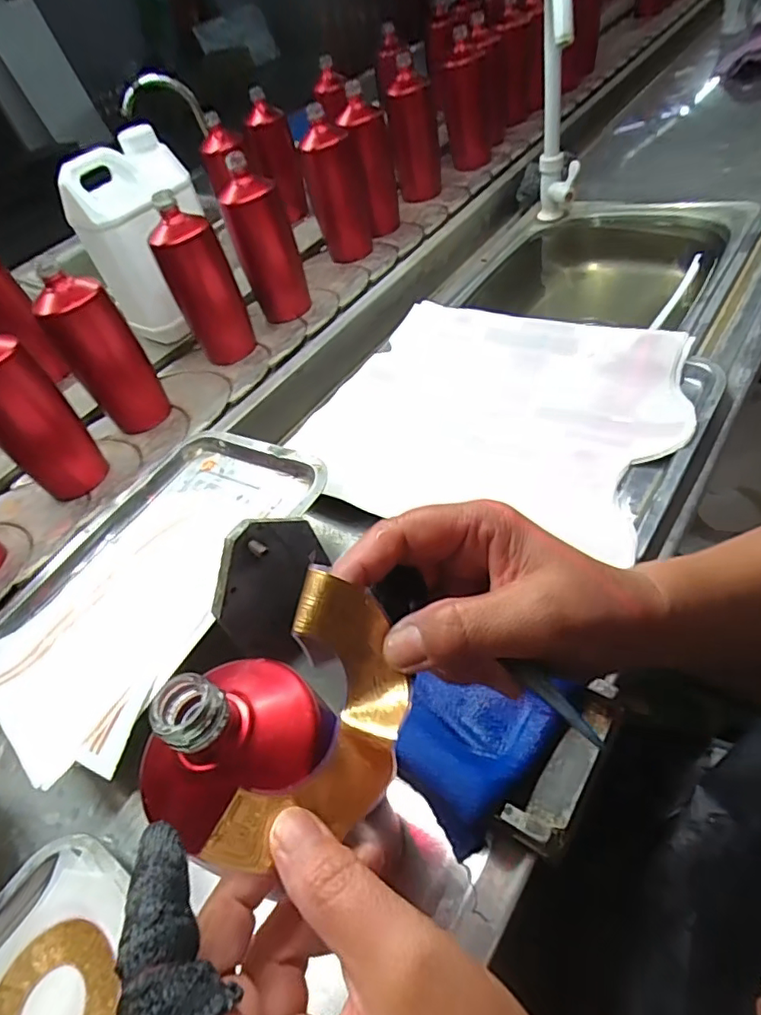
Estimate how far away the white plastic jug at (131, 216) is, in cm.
77.1
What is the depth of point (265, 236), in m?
0.745
